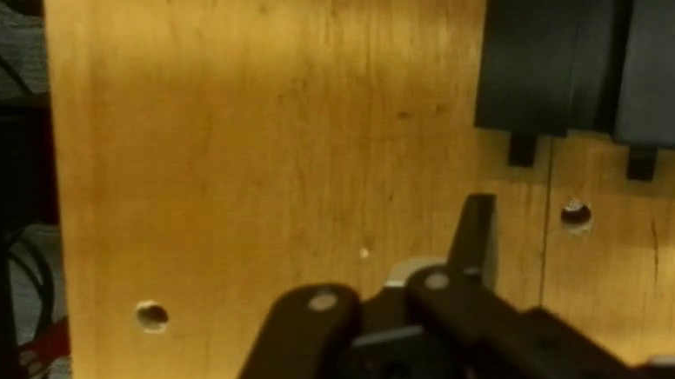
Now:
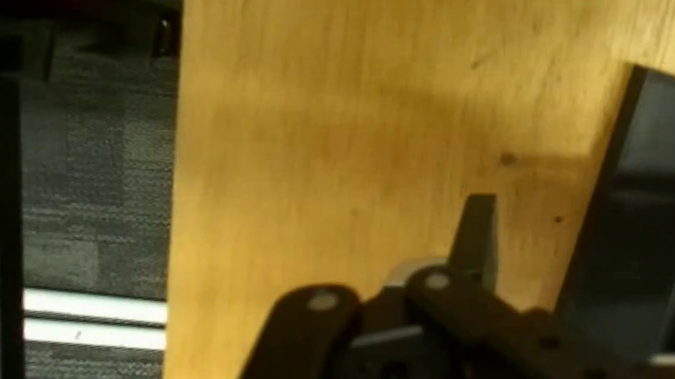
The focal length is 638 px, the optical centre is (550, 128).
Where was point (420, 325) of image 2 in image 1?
on the gripper
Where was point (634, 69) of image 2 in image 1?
out of view
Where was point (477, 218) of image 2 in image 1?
on the gripper
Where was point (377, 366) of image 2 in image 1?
on the gripper
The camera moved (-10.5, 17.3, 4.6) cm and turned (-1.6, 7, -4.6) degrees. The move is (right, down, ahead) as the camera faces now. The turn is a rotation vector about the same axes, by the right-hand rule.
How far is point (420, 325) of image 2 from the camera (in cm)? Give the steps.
Same point in image 1: it moves with the camera, so can't triangulate
Depth ≈ 11.1 cm
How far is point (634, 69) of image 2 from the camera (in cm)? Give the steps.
Same point in image 1: out of view, so can't triangulate
Depth ≈ 16.4 cm
